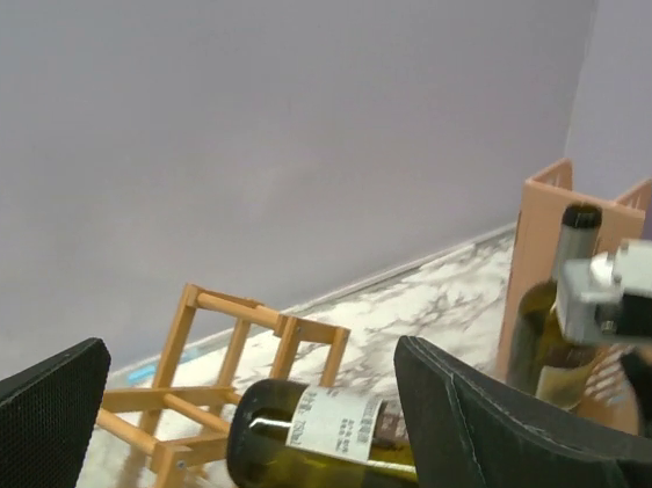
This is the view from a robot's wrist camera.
To grasp the bottle at (324, 446), the jaws have to slide right.
Measured against the claw, the light-brown wooden rack at (175, 336) lies left.
Along the gripper's pointing direction, the bottle at (324, 446) lies ahead of the fingertips by 1.0 inches.
Only counting the approach direction, the light-brown wooden rack at (175, 336) is forward of the fingertip plane by 7.7 inches.
